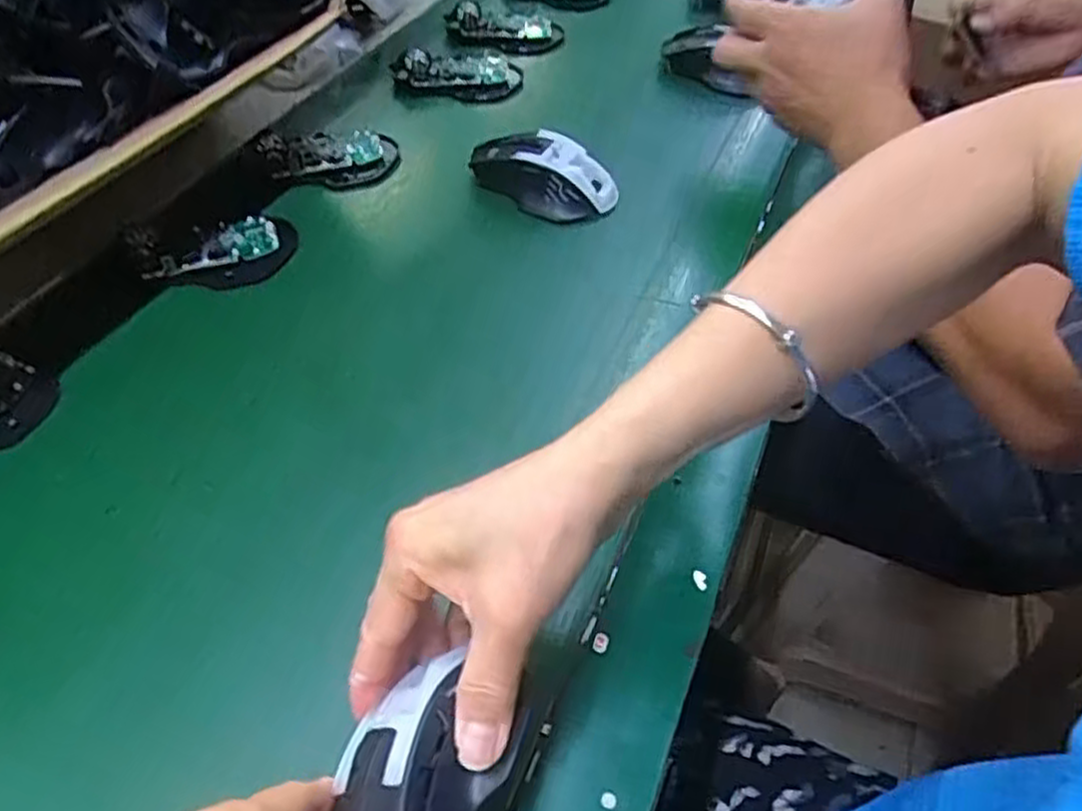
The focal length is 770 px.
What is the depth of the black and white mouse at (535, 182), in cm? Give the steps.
Endpoints: (488, 140), (610, 213)
Physical size ≈ 10.9 cm
Size in the image = √((610 − 488)² + (213 − 140)²) = 142 px
Distance from the camera = focal length × physical size ÷ size in the image = 770 × 10.9 ÷ 142 = 59.1 cm
